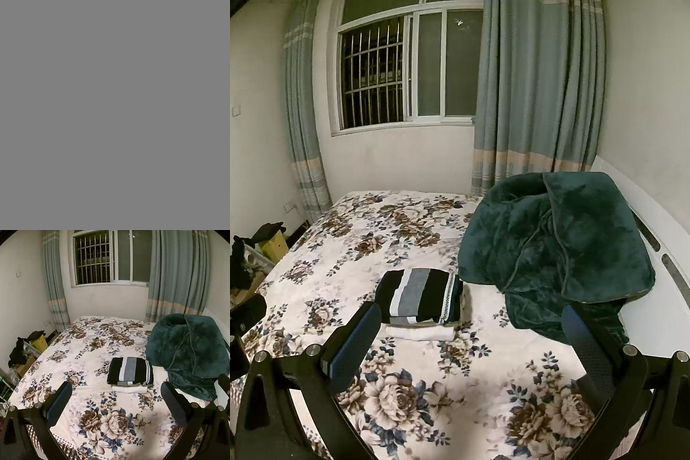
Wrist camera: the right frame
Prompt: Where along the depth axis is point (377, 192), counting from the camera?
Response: Around 69.6 in

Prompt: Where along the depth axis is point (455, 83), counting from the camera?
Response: Around 61.6 in

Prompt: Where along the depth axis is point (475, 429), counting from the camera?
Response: Around 19.6 in

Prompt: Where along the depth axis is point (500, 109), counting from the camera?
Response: Around 56.9 in

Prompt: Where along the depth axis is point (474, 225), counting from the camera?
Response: Around 41.9 in

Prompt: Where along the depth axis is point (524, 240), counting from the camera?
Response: Around 37.7 in

